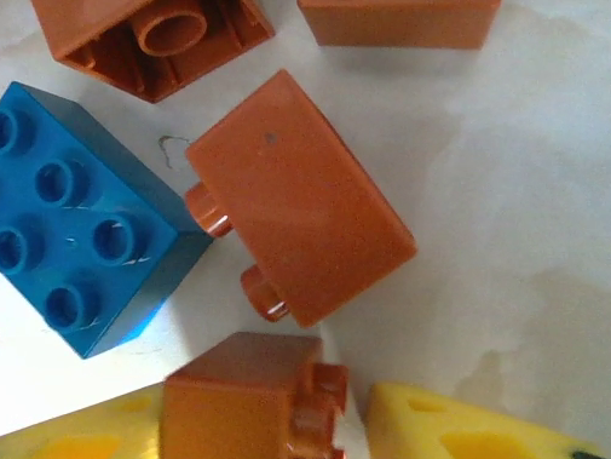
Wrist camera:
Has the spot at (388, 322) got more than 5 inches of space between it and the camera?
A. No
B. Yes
A.
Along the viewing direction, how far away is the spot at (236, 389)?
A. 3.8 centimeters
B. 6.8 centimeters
B.
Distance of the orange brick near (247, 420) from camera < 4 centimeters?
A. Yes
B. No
B.
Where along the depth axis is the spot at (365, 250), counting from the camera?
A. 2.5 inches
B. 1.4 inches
A.
